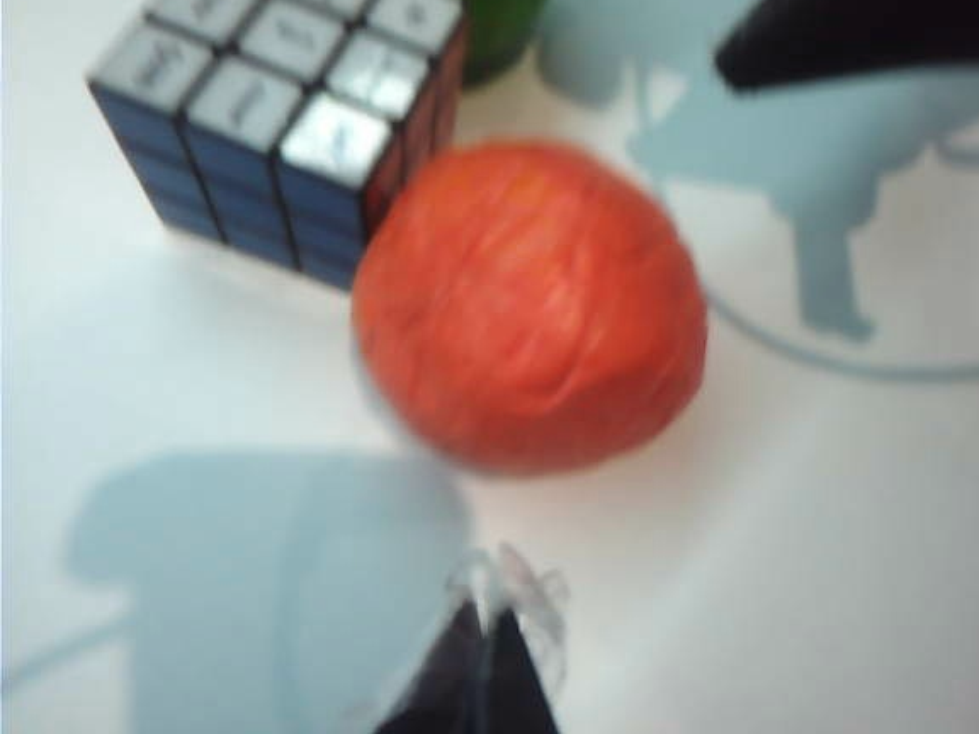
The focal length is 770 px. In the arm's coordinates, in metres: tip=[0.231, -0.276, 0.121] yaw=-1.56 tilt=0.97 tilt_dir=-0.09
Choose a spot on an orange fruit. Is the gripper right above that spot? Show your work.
Orange fruit: at (531, 308)
Spot straight below the gripper: (457, 669)
Offset right in the picture: about 0.007 m
Offset up in the picture: about 0.056 m
Picture right, in the arm's axes = (cos(yaw), sin(yaw)) = (cos(-1.56), sin(-1.56)) = (0.011, -1.000)
Picture up, in the arm's axes = (-sin(yaw), cos(yaw)) = (1.000, 0.011)
Move = offset right * picture right + offset up * picture up = 0.007 * (0.011, -1.000) + 0.056 * (1.000, 0.011) = (0.056, -0.006) m
Goal = tip + move = (0.231, -0.276) + (0.056, -0.006) = (0.287, -0.282) m
Distance to move = sqrt(0.056^2 + (-0.006)^2) = 0.056 m
Lined up (within 0.02 m)? 0.056 >= 0.02, so no
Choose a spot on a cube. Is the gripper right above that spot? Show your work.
Cube: at (281, 87)
Spot straight below the gripper: (457, 669)
Offset right in the picture: about -0.044 m
Offset up in the picture: about 0.100 m
Picture right, in the arm's axes = (cos(yaw), sin(yaw)) = (cos(-1.56), sin(-1.56)) = (0.011, -1.000)
Picture up, in the arm's axes = (-sin(yaw), cos(yaw)) = (1.000, 0.011)
Move = offset right * picture right + offset up * picture up = -0.044 * (0.011, -1.000) + 0.100 * (1.000, 0.011) = (0.100, 0.045) m
Goal = tip + move = (0.231, -0.276) + (0.100, 0.045) = (0.331, -0.231) m
Distance to move = sqrt(0.100^2 + 0.045^2) = 0.110 m
Lined up (within 0.02 m)? 0.110 >= 0.02, so no
